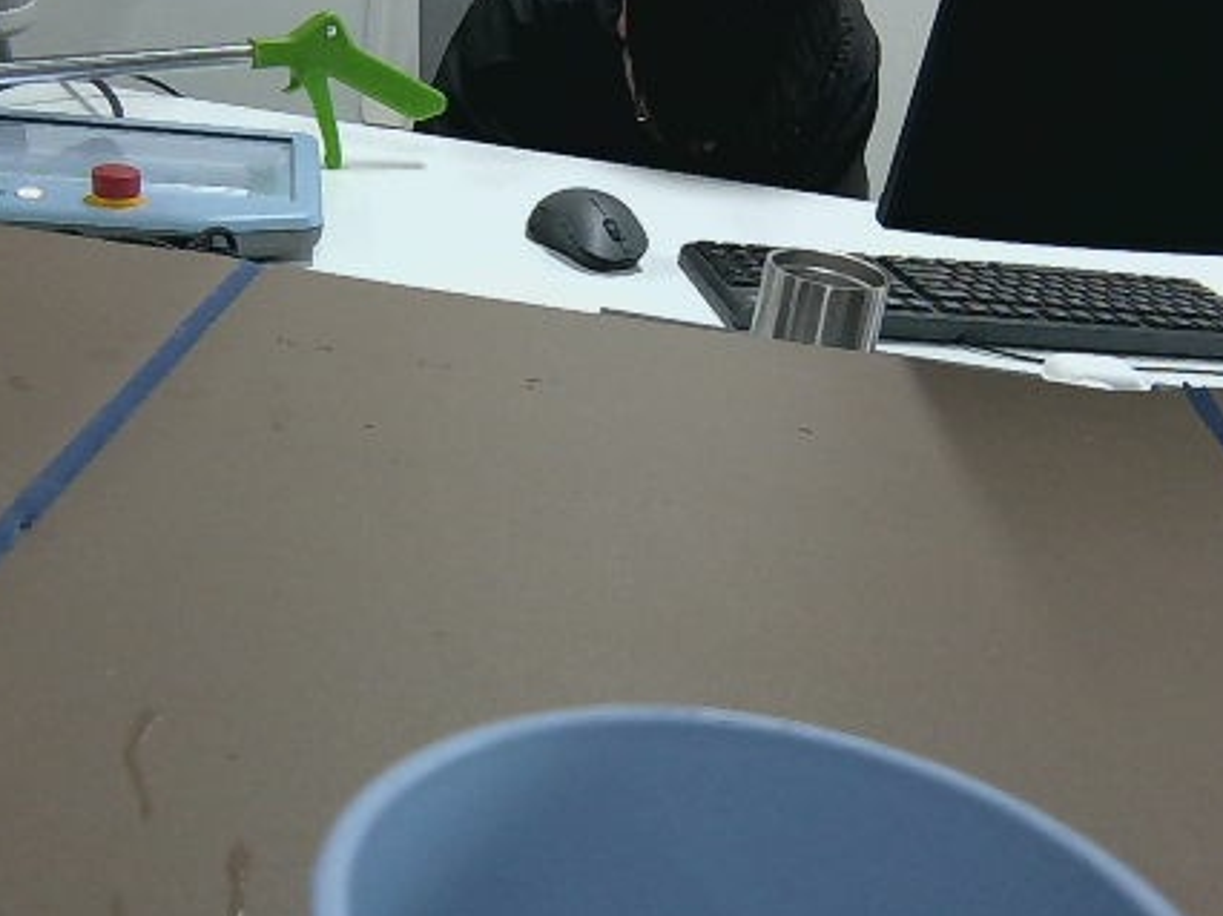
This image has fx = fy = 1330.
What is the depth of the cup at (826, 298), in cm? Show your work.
Physical size ≈ 5.5 cm
Edge pixels: (760, 288), (882, 308)
Size in pixels = sqrt((882 - 760)^2 + (308 - 288)^2) = 124 px
Distance from the camera = focal length * physical size / size in pixels = 1330 * 5.5 / 124 = 59.0 cm
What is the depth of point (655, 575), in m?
0.375
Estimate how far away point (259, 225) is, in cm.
82.9
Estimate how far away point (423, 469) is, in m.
0.412
